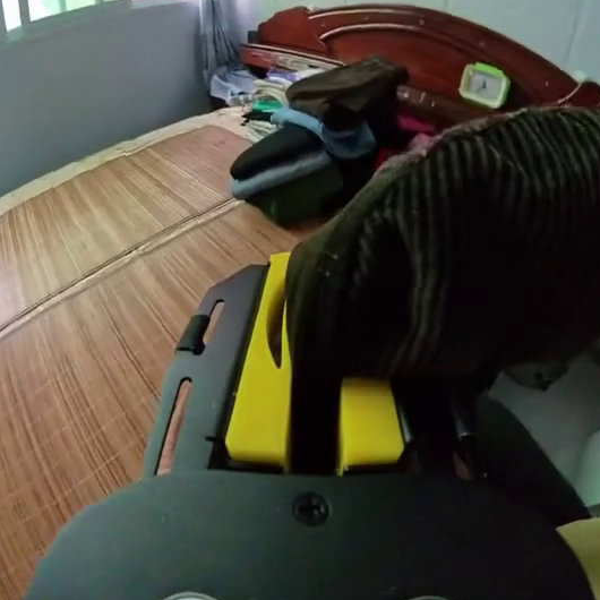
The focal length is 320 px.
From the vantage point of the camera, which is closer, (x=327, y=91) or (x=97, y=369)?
(x=97, y=369)

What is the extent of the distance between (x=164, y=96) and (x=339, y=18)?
1.247 m

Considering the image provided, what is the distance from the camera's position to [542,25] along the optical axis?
656mm

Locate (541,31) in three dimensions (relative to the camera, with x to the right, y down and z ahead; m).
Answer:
(0.894, -0.952, 0.672)

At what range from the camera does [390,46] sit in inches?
43.03

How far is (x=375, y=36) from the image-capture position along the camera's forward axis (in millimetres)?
1110

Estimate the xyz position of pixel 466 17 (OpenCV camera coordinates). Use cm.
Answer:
(66.6, -109.6, 82.4)

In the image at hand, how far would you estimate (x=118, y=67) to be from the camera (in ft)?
4.690

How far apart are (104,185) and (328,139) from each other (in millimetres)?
863

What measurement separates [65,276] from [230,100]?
140.4cm

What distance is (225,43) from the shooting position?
5.470 ft

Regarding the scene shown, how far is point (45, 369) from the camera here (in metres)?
0.581

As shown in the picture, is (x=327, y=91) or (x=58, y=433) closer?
(x=58, y=433)

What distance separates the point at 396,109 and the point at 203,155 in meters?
0.786

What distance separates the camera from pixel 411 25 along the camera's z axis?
3.200ft

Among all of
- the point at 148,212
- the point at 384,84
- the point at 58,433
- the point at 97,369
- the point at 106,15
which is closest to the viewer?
the point at 58,433

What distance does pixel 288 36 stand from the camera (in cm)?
142.3

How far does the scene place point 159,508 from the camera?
4.9 cm

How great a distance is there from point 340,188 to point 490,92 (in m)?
0.753

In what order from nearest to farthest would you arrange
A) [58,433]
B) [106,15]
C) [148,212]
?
1. [58,433]
2. [148,212]
3. [106,15]

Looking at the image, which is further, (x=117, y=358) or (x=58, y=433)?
(x=117, y=358)

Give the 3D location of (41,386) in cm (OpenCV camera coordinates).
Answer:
(-56.6, 20.7, 55.6)

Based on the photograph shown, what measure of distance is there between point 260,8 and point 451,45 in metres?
1.311
